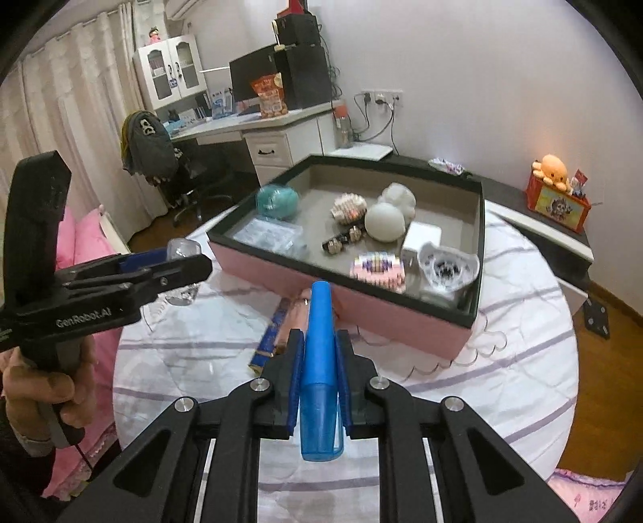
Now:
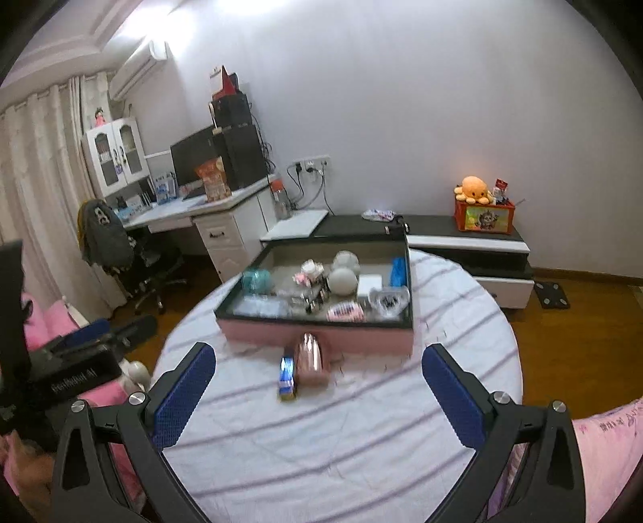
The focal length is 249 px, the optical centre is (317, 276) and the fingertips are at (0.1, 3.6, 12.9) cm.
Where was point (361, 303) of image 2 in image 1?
[405, 259]
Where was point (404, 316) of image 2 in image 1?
[461, 297]
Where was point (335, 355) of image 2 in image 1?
[347, 326]
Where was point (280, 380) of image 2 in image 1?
[260, 344]
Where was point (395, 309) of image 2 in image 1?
[452, 283]
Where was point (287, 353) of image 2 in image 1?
[281, 308]
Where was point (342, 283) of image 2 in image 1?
[384, 226]
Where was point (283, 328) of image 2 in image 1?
[286, 271]
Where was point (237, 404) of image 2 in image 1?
[200, 359]
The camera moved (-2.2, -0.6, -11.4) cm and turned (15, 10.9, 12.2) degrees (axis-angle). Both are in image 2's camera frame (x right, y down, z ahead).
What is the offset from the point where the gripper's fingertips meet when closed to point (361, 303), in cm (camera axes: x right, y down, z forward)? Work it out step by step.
In image 1: (405, 259)
Lens distortion: small
With the camera's turn undone = (405, 259) rotated by (-15, -10.9, -12.2) degrees = (357, 311)
Disparity in y = 311 - 303 = 8 px, too small to triangulate
Depth ≈ 36.9 cm
Right of the camera = (x - centre x) × depth / focal length = (361 - 317) × 36.9 / 249 = 6.5 cm
Down from the camera = (y - centre y) × depth / focal length = (303 - 276) × 36.9 / 249 = 4.0 cm
Offset = (right, down, depth) - fingertips = (6.5, 4.0, 36.9) - (0.1, 3.6, 12.9) = (6.4, 0.4, 24.0) cm
Would closing now pinch that exact spot? no
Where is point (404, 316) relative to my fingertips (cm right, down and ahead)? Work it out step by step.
In image 1: (461, 297)
Lens distortion: too large to triangulate
Depth ≈ 30.2 cm
Right of the camera ≈ 11.2 cm
Down from the camera ≈ 5.2 cm
Offset = (right, down, depth) - fingertips = (11.2, 5.2, 30.2) - (0.1, 3.6, 12.9) = (11.1, 1.6, 17.3) cm
Would closing now pinch that exact spot? no
